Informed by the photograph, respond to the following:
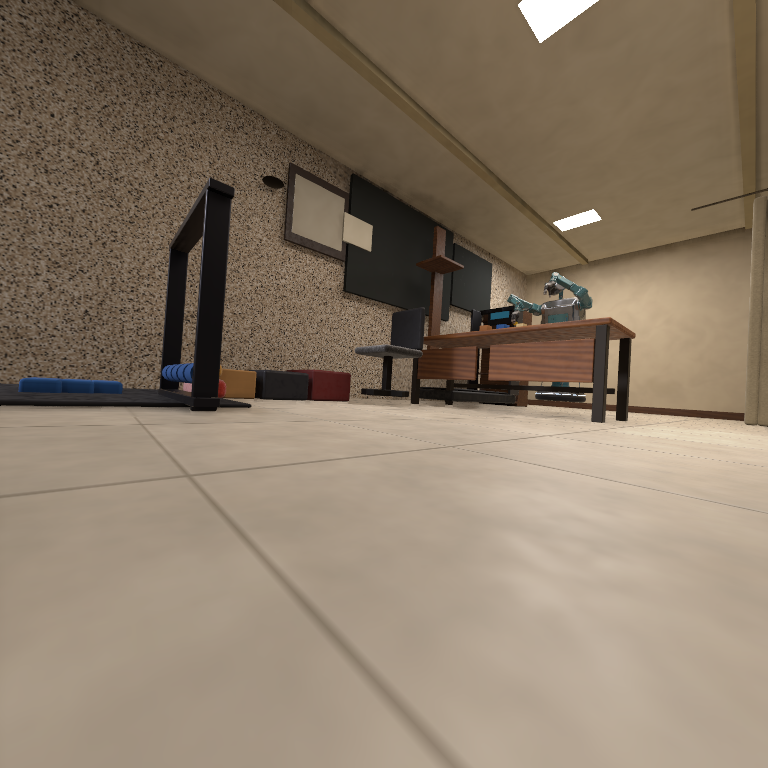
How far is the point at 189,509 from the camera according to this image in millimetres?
346

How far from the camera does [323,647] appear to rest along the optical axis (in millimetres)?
174

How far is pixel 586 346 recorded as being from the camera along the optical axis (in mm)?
2392

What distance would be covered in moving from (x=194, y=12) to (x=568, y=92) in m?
3.20

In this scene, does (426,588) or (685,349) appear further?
(685,349)

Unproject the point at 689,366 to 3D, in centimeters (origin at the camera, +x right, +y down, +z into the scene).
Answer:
(501.5, -28.7, 540.2)

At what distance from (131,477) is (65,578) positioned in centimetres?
25.6

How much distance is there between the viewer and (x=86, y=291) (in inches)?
103.02

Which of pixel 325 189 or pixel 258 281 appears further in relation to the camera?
pixel 325 189

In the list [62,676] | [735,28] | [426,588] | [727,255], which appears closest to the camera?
[62,676]

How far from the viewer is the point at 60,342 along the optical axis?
2.53m

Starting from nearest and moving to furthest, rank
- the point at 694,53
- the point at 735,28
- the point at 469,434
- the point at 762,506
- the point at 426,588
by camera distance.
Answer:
the point at 426,588 → the point at 762,506 → the point at 469,434 → the point at 735,28 → the point at 694,53

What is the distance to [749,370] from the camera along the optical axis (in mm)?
3497

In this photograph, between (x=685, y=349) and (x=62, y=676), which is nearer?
(x=62, y=676)

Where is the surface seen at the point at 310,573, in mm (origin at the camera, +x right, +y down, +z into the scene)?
(-54, 139, 242)

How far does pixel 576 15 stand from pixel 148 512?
3.86 metres

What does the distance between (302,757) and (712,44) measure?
14.722 ft

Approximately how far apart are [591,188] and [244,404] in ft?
16.85

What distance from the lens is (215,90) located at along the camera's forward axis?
3.19 metres

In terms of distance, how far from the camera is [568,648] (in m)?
0.18

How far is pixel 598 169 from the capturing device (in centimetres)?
398.6

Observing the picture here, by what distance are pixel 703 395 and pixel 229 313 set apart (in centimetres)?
700.0

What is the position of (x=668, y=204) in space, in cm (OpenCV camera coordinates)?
(396.8, -250.3, 458.9)
